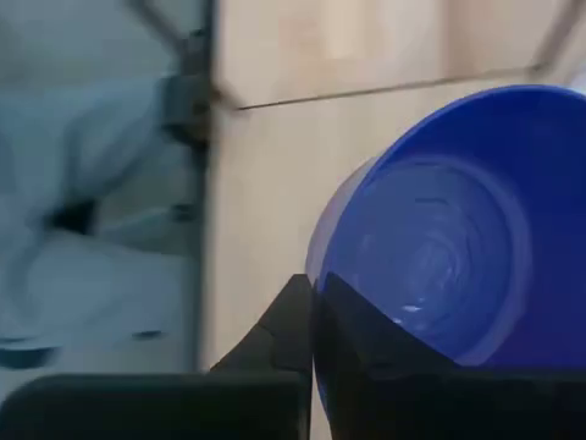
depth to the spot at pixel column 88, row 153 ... 0.572 meters
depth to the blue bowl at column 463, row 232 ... 0.141 meters
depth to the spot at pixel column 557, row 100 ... 0.109 meters
